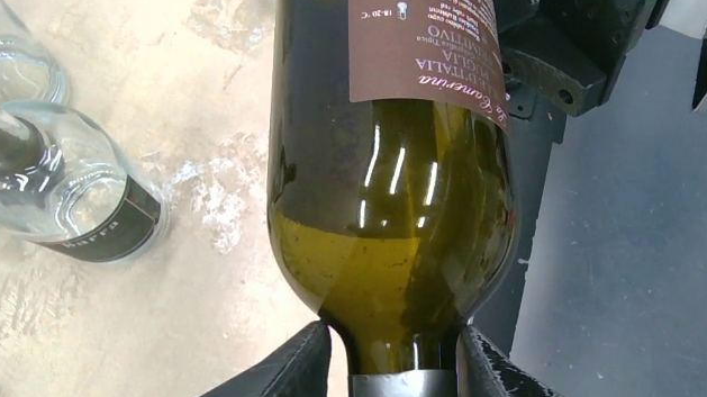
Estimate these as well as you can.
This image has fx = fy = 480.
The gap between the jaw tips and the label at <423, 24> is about 87 mm.
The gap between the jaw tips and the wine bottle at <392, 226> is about 43 mm.
